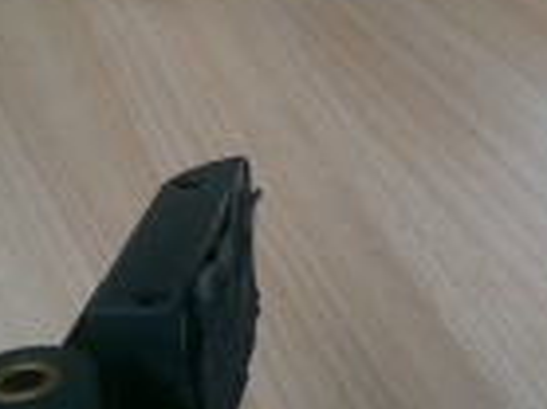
<question>How far is it from point column 151, row 355 over to point column 407, row 273? Report lengths in metres. No need to be exact.</question>
<answer>0.10</answer>
<question>Estimate the camera's range to point column 308, row 253. Report lengths in metres. No need to be exact.</question>
<answer>0.17</answer>
<question>In this picture, how far from the camera is point column 151, row 355? Report lengths in metres. No need to be exact.</question>
<answer>0.07</answer>
<question>If you measured straight from point column 482, row 206 to point column 505, row 167 with a ruler, what would you get? Report lengths in metres. No need to be exact.</question>
<answer>0.01</answer>
<question>dist point column 293, row 72 to point column 308, row 253? Report lengths in metres. No need to be exact.</question>
<answer>0.04</answer>
